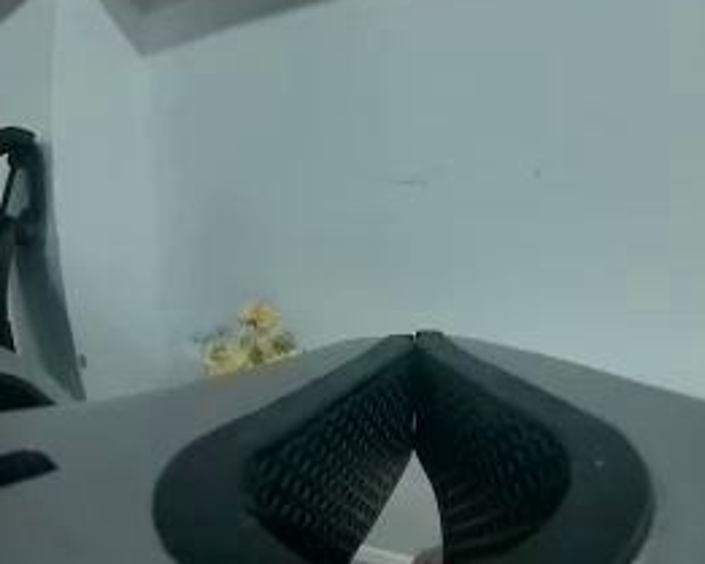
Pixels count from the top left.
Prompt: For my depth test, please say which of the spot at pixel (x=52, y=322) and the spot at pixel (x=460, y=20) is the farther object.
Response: spot at pixel (x=52, y=322)

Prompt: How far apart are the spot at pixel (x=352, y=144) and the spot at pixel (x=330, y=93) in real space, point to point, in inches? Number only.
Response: 3.4

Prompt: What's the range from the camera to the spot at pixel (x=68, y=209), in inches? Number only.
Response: 26.9

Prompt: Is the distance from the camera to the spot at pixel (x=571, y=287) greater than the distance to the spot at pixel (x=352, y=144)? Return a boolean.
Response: false

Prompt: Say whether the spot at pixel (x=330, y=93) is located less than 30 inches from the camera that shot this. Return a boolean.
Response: true

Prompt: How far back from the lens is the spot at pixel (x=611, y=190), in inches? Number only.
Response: 16.7

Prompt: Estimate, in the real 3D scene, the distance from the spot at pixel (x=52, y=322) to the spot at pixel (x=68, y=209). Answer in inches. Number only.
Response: 8.9

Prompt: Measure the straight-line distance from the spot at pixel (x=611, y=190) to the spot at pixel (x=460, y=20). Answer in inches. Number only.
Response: 11.6

